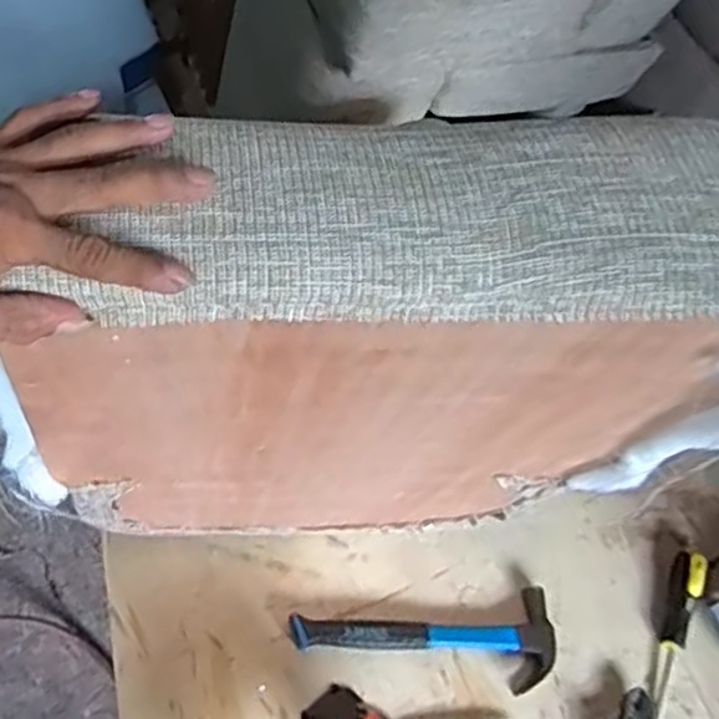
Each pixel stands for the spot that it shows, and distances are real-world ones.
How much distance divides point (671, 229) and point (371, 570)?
55.1 cm

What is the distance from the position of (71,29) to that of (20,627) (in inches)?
49.95

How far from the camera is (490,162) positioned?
0.433 m

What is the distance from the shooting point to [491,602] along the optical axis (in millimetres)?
896

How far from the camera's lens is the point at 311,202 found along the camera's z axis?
0.399 m

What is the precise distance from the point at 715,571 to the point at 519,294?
0.686 m

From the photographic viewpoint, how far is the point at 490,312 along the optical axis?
43.1cm

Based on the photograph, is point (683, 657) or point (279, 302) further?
point (683, 657)

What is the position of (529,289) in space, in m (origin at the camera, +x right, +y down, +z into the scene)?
(0.081, -0.039, 0.421)

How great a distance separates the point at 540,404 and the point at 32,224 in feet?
1.226

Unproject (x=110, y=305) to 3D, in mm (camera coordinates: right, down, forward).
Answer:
(-128, -28, 380)

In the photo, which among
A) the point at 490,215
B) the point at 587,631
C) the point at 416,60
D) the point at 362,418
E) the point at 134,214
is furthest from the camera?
the point at 416,60

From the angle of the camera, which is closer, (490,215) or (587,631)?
(490,215)

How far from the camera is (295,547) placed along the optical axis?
87.9 cm

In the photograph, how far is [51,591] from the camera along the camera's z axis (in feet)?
4.033

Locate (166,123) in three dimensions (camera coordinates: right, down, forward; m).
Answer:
(-0.103, -0.124, 0.387)

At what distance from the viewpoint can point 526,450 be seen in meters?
0.680

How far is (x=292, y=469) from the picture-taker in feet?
2.206

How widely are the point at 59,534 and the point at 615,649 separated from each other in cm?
84.4

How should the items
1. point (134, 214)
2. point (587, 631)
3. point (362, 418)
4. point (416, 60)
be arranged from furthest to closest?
point (416, 60) → point (587, 631) → point (362, 418) → point (134, 214)

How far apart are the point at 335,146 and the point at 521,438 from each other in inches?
12.40

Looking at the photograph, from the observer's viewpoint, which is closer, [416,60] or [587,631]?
[587,631]

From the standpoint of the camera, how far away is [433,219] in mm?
412
